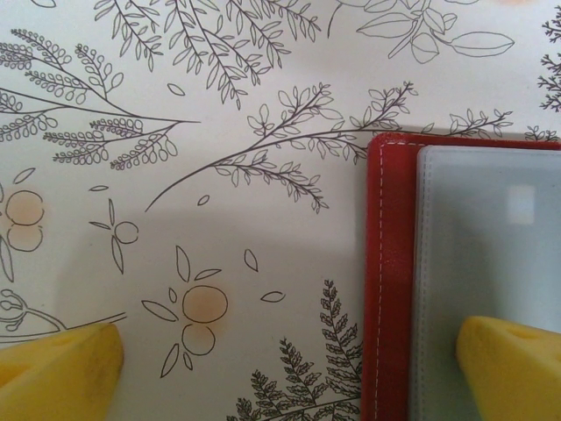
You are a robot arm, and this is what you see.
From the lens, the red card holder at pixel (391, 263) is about 0.098 meters away.
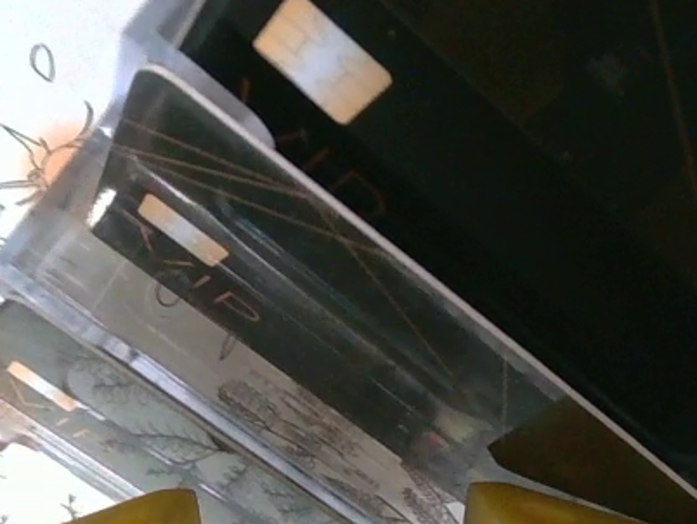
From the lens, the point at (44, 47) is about 0.115 meters away.
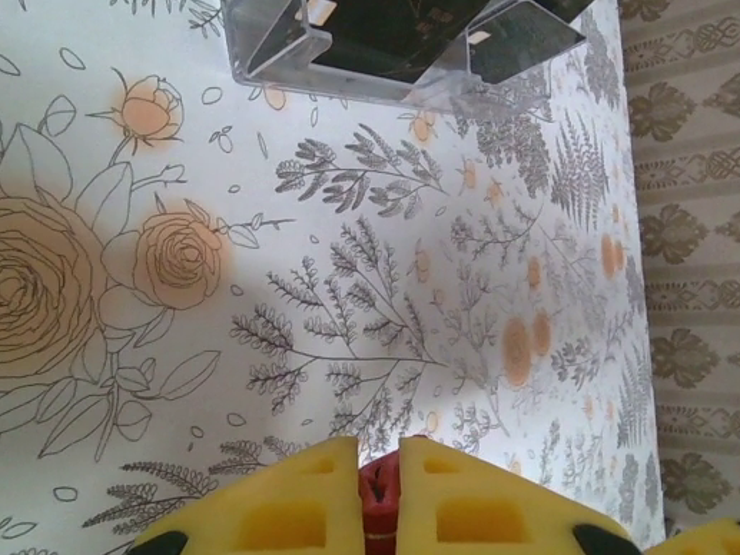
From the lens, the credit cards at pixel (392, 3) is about 0.172 meters away.
